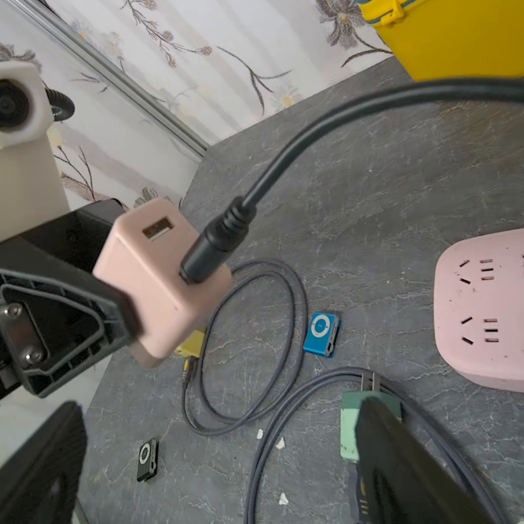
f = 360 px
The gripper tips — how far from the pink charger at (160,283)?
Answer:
Roughly 4.2 cm.
